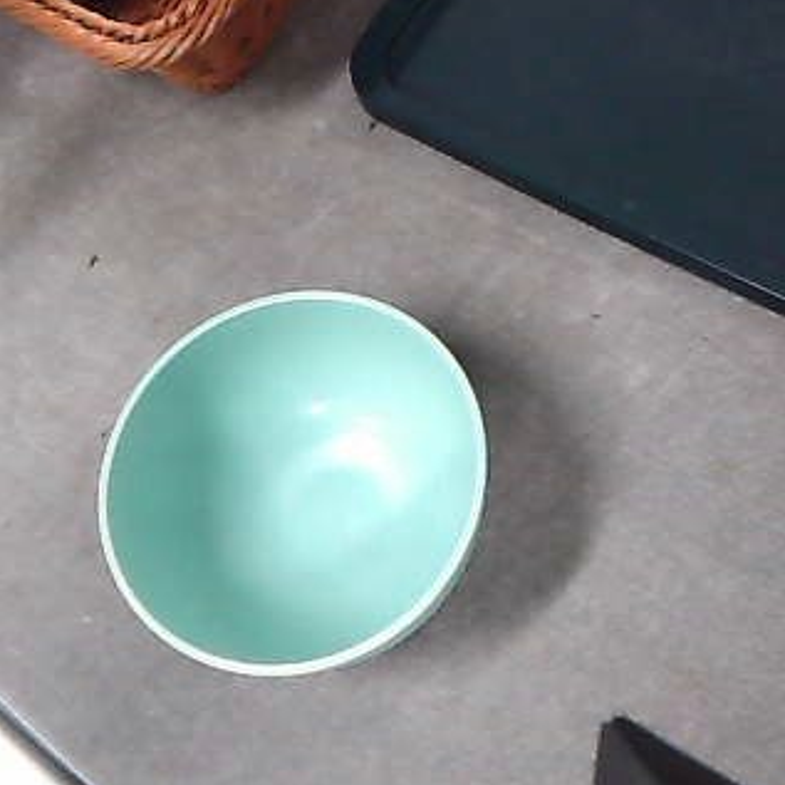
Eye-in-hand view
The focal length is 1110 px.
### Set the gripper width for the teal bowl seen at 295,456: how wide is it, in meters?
I'd put it at 0.121 meters.

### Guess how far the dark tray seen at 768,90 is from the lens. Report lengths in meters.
The camera is 0.376 meters from the dark tray seen at 768,90.

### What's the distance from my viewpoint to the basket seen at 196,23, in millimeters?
It's roughly 399 millimeters from the lens.

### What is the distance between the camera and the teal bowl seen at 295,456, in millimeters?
Approximately 388 millimeters.

